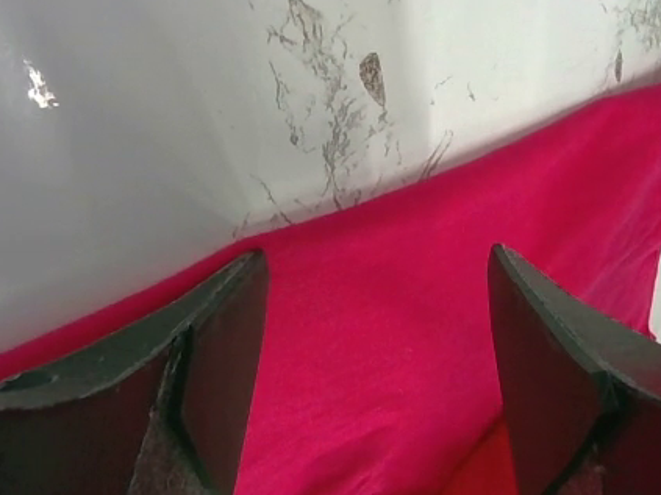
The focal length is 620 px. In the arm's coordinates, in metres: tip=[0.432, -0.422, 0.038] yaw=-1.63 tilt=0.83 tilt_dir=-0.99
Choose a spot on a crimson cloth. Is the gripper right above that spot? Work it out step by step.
Crimson cloth: at (377, 455)
Going straight down, the gripper lands at: (331, 236)
Error right in the image: about 0.013 m
Error up in the image: about -0.088 m
Image right, in the arm's axes = (cos(yaw), sin(yaw)) = (cos(-1.63), sin(-1.63)) = (-0.059, -0.998)
Image up, in the arm's axes = (-sin(yaw), cos(yaw)) = (0.998, -0.059)
Move = error right * image right + error up * image up = 0.013 * (-0.059, -0.998) + (-0.088) * (0.998, -0.059) = (-0.089, -0.008) m
Target = tip + move = (0.432, -0.422) + (-0.089, -0.008) = (0.343, -0.430) m
Distance to move = sqrt((-0.089)^2 + (-0.008)^2) = 0.089 m
Lined up (within 0.02 m)? 0.089 >= 0.02, so no
